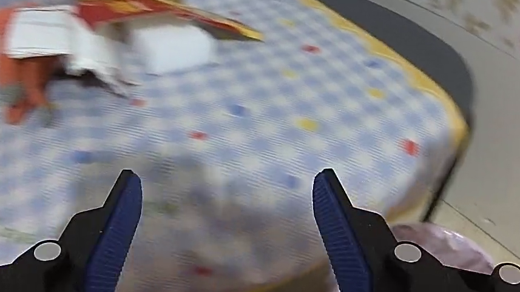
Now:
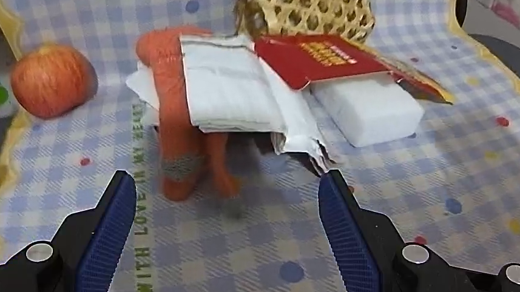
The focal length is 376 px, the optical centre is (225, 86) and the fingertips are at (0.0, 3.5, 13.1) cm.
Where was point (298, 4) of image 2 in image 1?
out of view
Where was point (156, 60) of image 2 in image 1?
out of view
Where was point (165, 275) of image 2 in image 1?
[2, 173]
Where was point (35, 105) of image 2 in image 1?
out of view
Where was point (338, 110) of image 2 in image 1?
[139, 49]
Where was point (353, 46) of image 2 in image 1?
[158, 1]
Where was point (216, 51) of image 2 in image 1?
[38, 13]
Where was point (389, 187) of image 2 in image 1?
[176, 99]
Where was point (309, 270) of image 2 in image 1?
[97, 157]
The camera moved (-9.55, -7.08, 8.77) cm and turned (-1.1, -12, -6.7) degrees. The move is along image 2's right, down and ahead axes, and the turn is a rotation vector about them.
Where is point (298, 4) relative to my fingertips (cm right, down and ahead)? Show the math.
In image 1: out of view, so can't triangulate
Estimated depth ~ 34.1 cm
Right of the camera ~ 6.8 cm
Down from the camera ~ -7.6 cm
From the fingertips = (right, down, depth) - fingertips = (6.8, -7.6, 34.1) - (0.0, 3.5, 13.1) = (6.8, -11.1, 21.0) cm
Between the fingers? no
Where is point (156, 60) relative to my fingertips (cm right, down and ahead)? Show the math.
In image 1: out of view, so can't triangulate
Estimated depth ~ 27.9 cm
Right of the camera = (x - centre x) * depth / focal length = (156 - 225) * 27.9 / 376 = -5.1 cm
Down from the camera = (y - centre y) * depth / focal length = (60 - 86) * 27.9 / 376 = -1.9 cm
From the fingertips = (right, down, depth) - fingertips = (-5.1, -1.9, 27.9) - (0.0, 3.5, 13.1) = (-5.1, -5.4, 14.8) cm
Between the fingers? no
